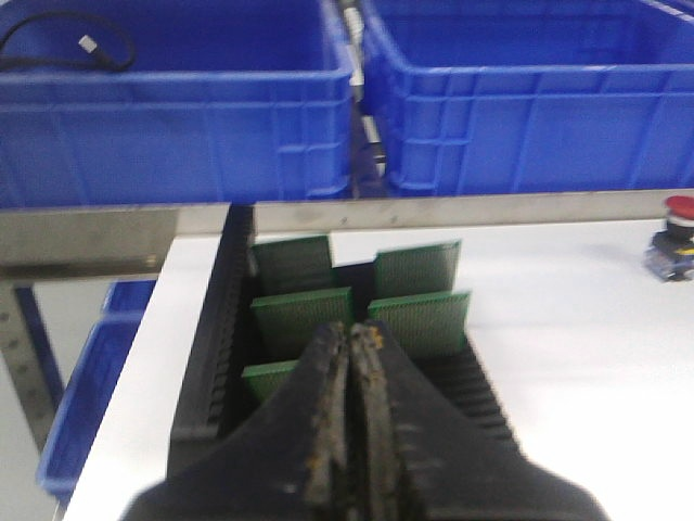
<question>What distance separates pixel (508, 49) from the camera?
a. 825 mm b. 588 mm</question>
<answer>a.</answer>
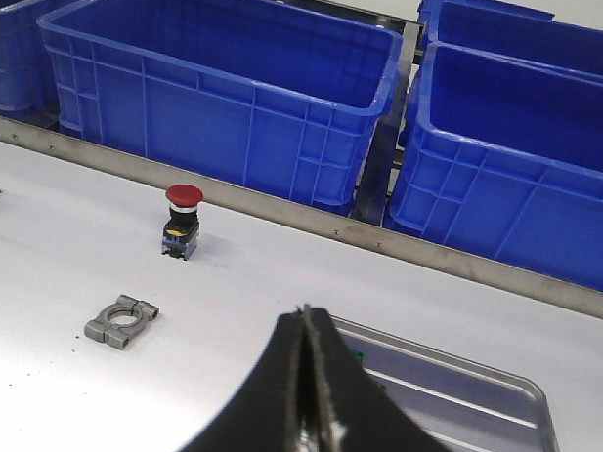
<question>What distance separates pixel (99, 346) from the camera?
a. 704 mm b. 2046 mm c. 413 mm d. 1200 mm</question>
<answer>c.</answer>
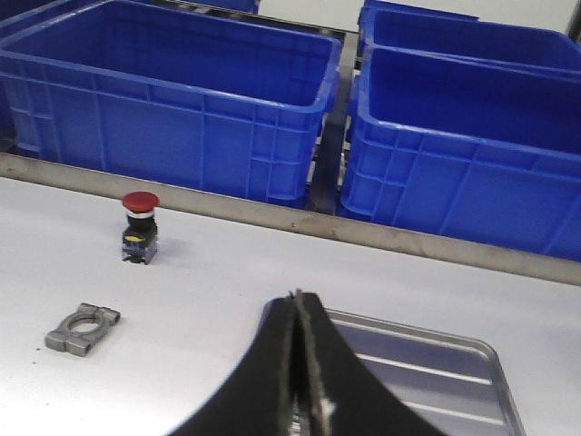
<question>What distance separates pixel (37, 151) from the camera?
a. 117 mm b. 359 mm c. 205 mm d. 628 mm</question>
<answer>d.</answer>
